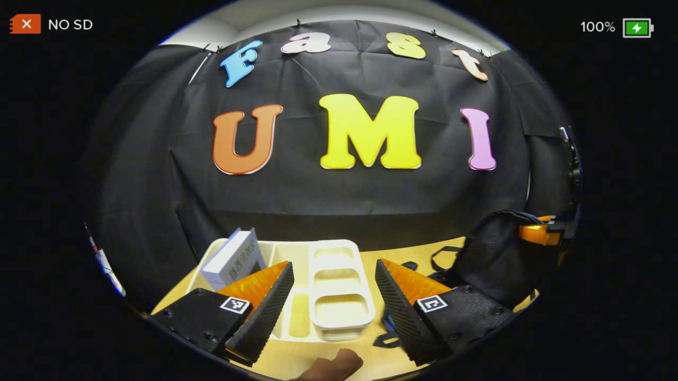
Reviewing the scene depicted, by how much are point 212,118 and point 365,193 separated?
0.699 meters

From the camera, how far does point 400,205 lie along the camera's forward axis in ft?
1.739

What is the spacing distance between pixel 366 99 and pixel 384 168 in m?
0.271

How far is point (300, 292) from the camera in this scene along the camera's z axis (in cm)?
35.4

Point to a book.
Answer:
[233, 259]

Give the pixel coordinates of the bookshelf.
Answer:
(339, 288)

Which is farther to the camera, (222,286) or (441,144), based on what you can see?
(441,144)

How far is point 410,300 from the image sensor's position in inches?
2.86

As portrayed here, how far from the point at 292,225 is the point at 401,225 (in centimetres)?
37.5

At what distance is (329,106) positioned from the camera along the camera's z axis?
479mm

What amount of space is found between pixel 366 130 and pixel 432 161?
251 mm

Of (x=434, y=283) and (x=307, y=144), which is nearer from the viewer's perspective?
(x=434, y=283)

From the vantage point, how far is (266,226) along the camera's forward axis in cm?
55.0

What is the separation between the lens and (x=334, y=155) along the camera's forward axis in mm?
505

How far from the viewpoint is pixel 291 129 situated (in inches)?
19.95

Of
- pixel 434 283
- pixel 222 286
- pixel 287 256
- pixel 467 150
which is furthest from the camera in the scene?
pixel 467 150

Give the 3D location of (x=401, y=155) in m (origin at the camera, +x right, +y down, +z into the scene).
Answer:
(0.199, -0.134, 0.493)

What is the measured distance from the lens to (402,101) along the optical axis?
1.502ft

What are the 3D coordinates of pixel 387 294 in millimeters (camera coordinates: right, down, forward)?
(36, 85, 98)
